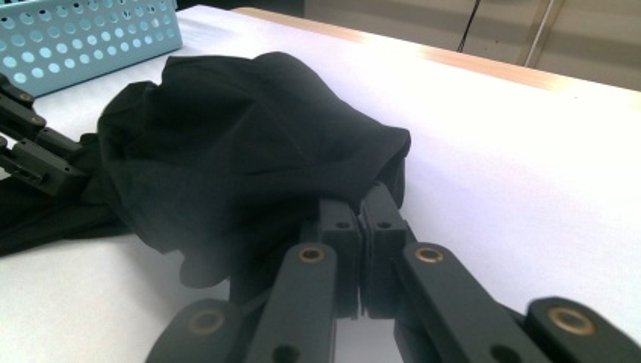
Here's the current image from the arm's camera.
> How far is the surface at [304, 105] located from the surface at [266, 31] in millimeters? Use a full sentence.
The direct distance between the surface at [304, 105] and the surface at [266, 31] works out to 389 mm.
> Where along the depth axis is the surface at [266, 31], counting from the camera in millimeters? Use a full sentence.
The distance from the camera to the surface at [266, 31] is 474 mm.
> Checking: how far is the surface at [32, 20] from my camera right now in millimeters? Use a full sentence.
The surface at [32, 20] sits 302 mm from the camera.
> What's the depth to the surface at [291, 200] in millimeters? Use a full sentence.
From where the picture was taken, the surface at [291, 200] is about 102 mm away.
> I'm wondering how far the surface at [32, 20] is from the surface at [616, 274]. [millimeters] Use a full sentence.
The direct distance between the surface at [616, 274] and the surface at [32, 20] works out to 484 mm.
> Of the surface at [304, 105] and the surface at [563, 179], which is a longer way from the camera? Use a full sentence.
When the surface at [304, 105] and the surface at [563, 179] are compared by camera distance, the farther is the surface at [563, 179].
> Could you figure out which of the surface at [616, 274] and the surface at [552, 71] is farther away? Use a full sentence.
Of the surface at [616, 274] and the surface at [552, 71], the one with the larger depth is the surface at [552, 71].
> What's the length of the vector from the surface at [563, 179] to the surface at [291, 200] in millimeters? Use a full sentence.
A string stretched from the surface at [563, 179] to the surface at [291, 200] would measure 219 mm.
